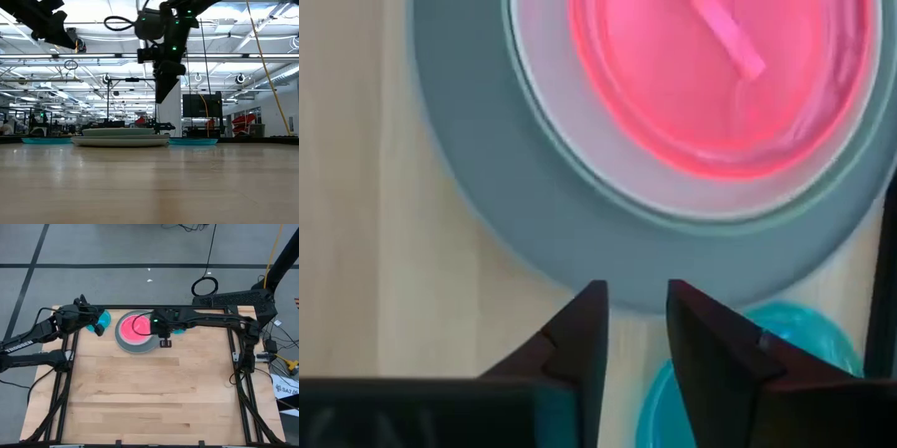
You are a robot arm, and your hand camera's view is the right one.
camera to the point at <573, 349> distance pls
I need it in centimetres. 6.7 cm
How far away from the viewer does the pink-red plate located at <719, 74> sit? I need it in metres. 0.200 m
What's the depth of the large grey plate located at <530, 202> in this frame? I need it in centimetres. 19.1 cm
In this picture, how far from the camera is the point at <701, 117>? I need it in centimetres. 19.6 cm
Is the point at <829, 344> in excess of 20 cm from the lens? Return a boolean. True
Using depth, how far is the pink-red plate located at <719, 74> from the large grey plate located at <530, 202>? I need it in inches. 4.4 in
